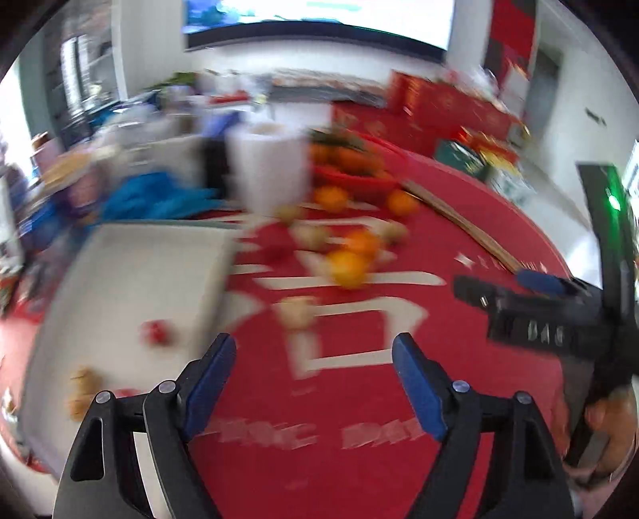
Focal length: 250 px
Q: Need the farther of the surface at (411, 410) and the grey tray at pixel (131, 279) from the camera. Use a full sentence.
A: Of the pair the surface at (411, 410) and the grey tray at pixel (131, 279), the one farther out is the grey tray at pixel (131, 279).
Q: depth of the husked fruit at pixel (298, 311)
Give it in centimetres. Use a full sentence.
A: The distance from the camera to the husked fruit at pixel (298, 311) comes out to 19.2 cm.
Q: I need the actual distance from the husked fruit at pixel (298, 311) to the surface at (337, 255), not the on-screen one. Give it in centimetres. Use a full sentence.
A: The vector from the husked fruit at pixel (298, 311) to the surface at (337, 255) has a length of 6.7 cm.
Q: which one is more distant the blue cloth at pixel (159, 199) or the surface at (405, 409)
Use a full sentence.
A: Of the blue cloth at pixel (159, 199) and the surface at (405, 409), the one farther from the camera is the blue cloth at pixel (159, 199).
Q: Estimate the distance that separates the surface at (310, 73) and the surface at (304, 309). Give it in centimetres. Use a full sentence.
A: The surface at (310, 73) and the surface at (304, 309) sit about 174.6 cm from each other.
Q: Could you check if the surface at (329, 391) is closer to the camera than 10 cm? Return a boolean.
A: False
Q: i need the depth for the red tomato at pixel (156, 331)
Give it in centimetres. Use a full sentence.
A: The red tomato at pixel (156, 331) sits 16.7 cm from the camera.
Q: How far back from the lens is the surface at (351, 155) (centimetres)? Use a full sentence.
A: The range from the camera to the surface at (351, 155) is 29.3 cm.
